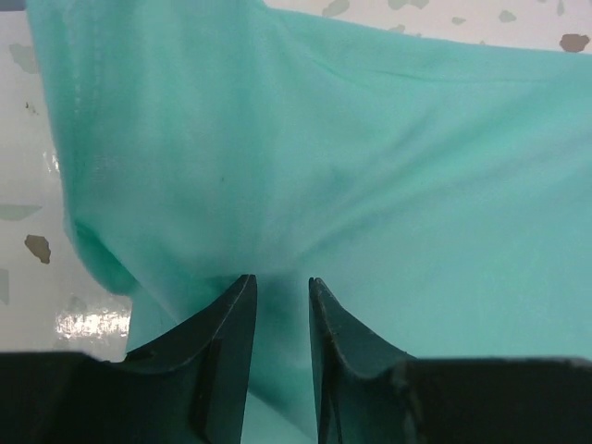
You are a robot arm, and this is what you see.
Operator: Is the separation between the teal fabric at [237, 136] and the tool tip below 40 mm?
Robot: No
